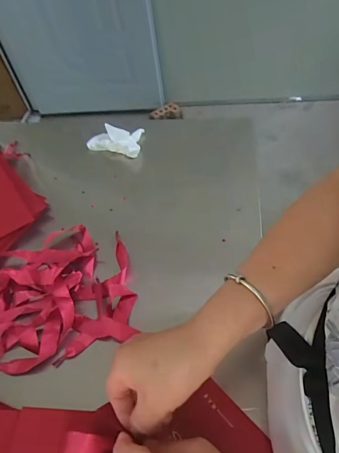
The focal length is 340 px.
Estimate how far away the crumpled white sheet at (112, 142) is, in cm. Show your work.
Edge pixels: (88, 140), (140, 150)
True size ~ 10.4 cm
Size in the image = sqrt((140 - 88)**2 + (150 - 140)**2) = 53 px
Depth = focal length * true size / size in the image = 340 * 10.4 / 53 = 66.7 cm
